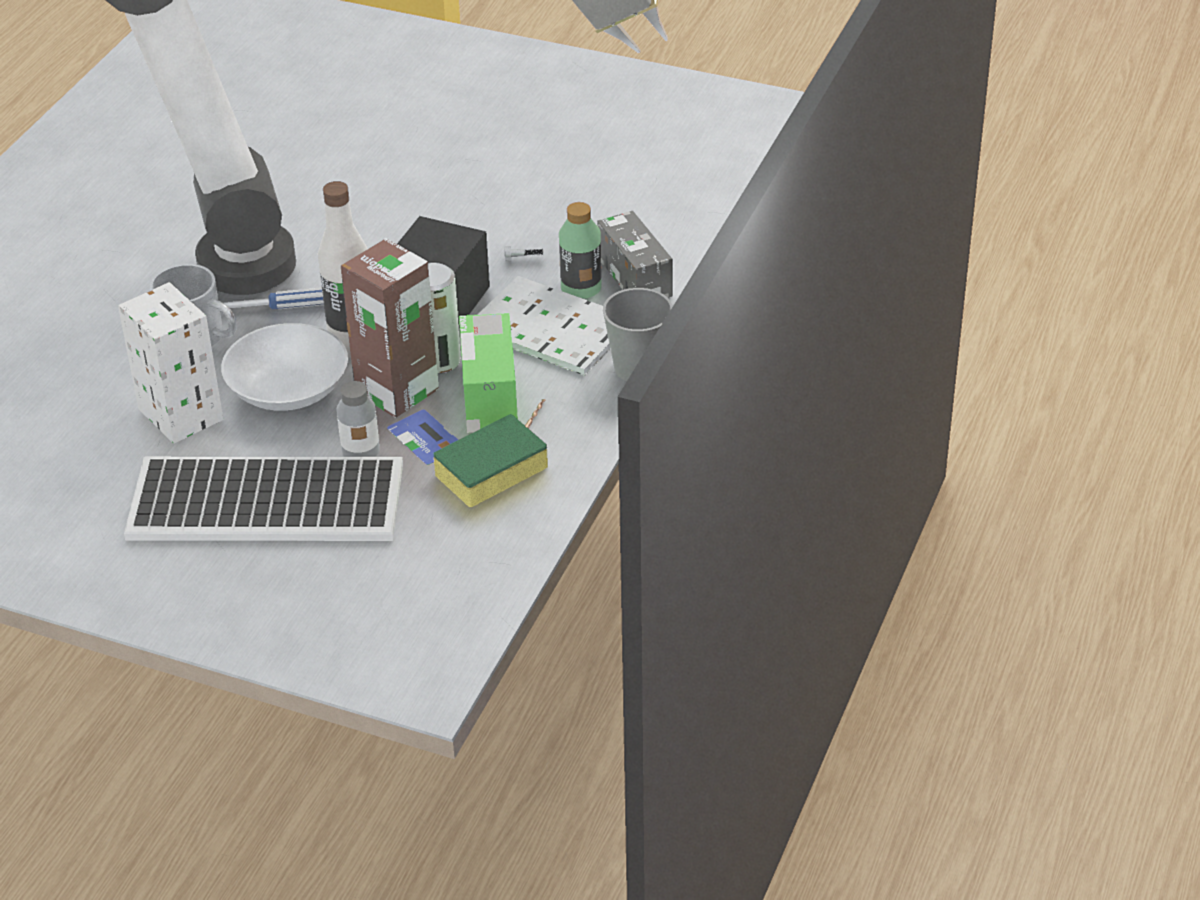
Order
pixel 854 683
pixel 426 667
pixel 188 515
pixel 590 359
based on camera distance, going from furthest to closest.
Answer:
1. pixel 854 683
2. pixel 590 359
3. pixel 188 515
4. pixel 426 667

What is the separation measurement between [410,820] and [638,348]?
2.606ft

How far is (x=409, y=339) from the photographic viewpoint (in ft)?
8.81

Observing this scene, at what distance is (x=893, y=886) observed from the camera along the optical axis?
9.912ft

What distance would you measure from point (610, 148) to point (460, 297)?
1.412ft

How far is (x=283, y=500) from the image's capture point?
8.546 ft

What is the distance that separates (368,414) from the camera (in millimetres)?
2640

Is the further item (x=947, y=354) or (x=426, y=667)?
(x=947, y=354)

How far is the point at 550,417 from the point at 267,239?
0.45 meters

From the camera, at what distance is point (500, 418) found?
2702mm

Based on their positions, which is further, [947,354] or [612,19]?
[947,354]

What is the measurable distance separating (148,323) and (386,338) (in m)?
0.27

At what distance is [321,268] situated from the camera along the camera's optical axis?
9.021ft

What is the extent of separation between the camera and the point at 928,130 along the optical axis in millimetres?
2832

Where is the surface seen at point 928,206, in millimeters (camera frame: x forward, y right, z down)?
(2949, 421, -312)

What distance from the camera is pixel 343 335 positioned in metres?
2.80

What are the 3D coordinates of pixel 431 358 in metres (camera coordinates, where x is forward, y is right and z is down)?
(2.735, -0.200, -0.109)

